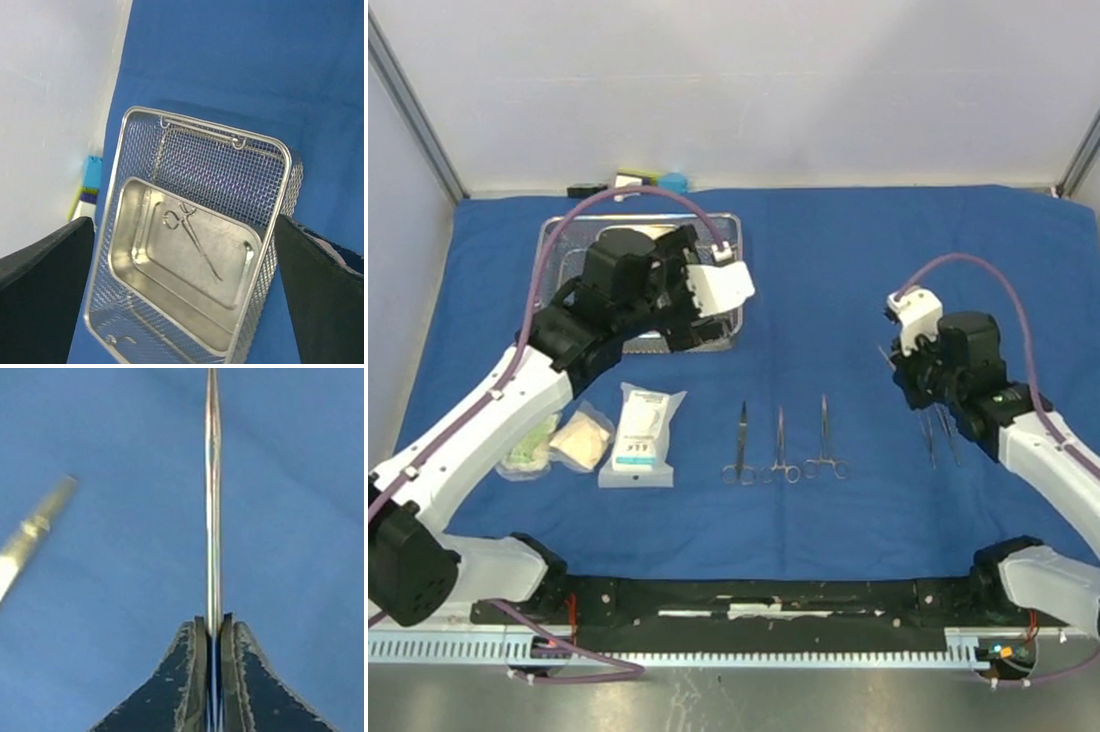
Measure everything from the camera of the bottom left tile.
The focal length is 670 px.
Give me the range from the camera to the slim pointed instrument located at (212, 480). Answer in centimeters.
24.5 centimeters
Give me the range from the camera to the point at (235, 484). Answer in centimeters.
24.6 centimeters
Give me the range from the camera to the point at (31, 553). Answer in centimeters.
24.7 centimeters
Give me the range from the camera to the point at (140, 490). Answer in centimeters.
24.7 centimeters
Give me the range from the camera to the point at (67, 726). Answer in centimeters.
24.3 centimeters
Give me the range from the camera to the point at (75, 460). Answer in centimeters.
24.9 centimeters
